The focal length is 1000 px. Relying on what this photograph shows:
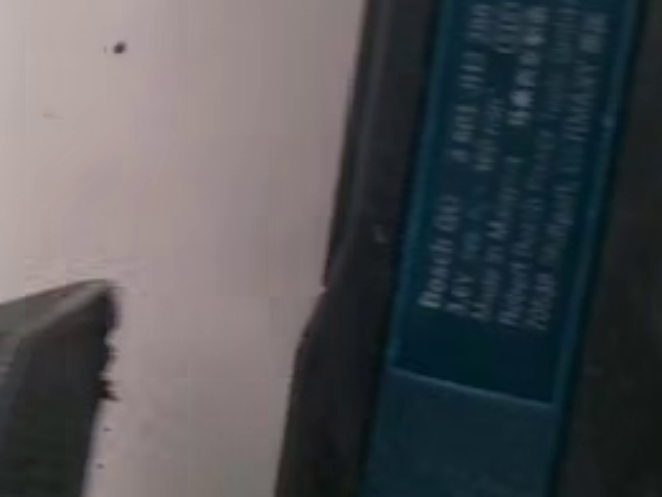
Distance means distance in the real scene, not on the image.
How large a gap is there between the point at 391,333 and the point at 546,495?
0.02 metres

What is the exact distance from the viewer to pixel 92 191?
0.11 meters

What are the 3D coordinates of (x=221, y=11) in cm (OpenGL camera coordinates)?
(-1.1, 2.4, -10.2)

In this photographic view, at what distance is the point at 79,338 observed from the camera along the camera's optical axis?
0.09 metres

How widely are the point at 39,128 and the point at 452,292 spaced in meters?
0.05

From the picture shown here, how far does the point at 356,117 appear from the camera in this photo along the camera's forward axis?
8.2 centimetres

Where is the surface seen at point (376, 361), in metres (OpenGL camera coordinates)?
(0.004, -0.009, -0.080)

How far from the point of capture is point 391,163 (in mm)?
77

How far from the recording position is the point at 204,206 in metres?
0.10

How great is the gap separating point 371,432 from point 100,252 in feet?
0.14

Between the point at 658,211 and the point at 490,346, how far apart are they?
1.6 centimetres

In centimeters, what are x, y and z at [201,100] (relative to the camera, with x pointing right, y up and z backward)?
(-1.3, 1.5, -10.4)

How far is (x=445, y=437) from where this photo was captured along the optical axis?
7.8 centimetres

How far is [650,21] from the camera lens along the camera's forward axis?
0.07m

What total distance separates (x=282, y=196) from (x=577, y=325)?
39mm

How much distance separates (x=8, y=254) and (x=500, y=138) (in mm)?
62

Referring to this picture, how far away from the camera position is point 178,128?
0.344 ft

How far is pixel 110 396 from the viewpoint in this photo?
106mm
